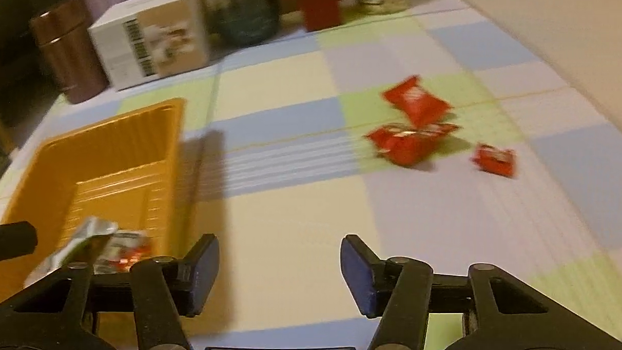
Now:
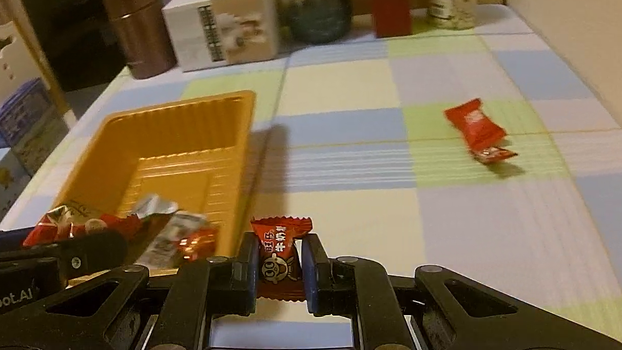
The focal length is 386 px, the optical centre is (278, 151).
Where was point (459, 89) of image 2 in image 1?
[397, 70]
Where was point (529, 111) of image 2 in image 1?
[472, 82]
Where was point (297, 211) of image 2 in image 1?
[238, 215]
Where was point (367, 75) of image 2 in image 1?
[300, 69]
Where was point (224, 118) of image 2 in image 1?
[155, 130]
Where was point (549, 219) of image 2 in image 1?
[508, 187]
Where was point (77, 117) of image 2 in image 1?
[18, 150]
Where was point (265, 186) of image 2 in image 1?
[204, 194]
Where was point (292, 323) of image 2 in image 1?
[246, 333]
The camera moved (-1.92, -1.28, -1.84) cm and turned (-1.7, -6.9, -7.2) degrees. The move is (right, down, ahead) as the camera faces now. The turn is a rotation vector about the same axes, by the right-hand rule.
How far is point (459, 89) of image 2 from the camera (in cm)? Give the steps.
In image 1: (397, 70)
Lens distortion: too large to triangulate
Estimated depth ≈ 47.6 cm
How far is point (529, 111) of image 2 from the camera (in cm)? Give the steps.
In image 1: (472, 82)
Lens distortion: too large to triangulate
Estimated depth ≈ 40.7 cm
